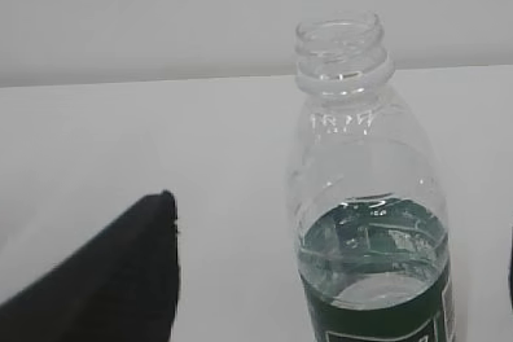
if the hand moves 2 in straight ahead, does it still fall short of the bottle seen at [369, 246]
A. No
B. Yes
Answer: B
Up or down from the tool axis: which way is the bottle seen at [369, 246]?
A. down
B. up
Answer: A
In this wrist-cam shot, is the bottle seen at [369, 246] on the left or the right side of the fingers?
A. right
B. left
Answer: A
